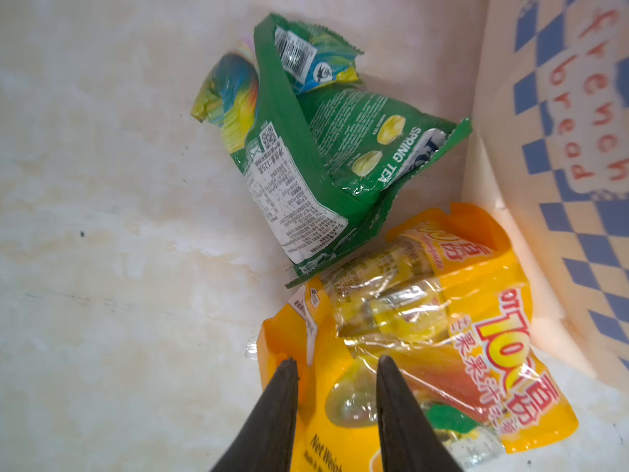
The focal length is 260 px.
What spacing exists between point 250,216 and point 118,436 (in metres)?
0.180

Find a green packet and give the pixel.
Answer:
[320, 150]

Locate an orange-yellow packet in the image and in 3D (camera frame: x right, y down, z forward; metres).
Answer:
(423, 327), at (0.049, 0.038, 0.117)

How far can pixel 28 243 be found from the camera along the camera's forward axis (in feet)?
0.660

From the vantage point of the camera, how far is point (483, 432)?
0.126 m

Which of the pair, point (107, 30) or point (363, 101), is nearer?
point (363, 101)

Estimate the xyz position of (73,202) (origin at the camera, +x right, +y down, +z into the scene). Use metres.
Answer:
(-0.170, -0.023, 0.198)

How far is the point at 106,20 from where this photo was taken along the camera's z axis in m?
0.191

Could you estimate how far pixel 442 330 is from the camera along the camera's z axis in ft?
0.385

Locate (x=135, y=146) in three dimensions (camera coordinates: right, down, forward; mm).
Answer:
(-126, -60, 194)

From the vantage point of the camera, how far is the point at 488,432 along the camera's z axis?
0.413 ft

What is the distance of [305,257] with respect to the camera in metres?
0.151

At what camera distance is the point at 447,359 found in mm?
120

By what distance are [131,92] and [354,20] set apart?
0.165m

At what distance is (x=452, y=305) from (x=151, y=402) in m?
0.219

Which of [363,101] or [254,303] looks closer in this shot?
[363,101]

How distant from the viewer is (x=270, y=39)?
0.430 feet

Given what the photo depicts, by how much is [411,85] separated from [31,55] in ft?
0.874
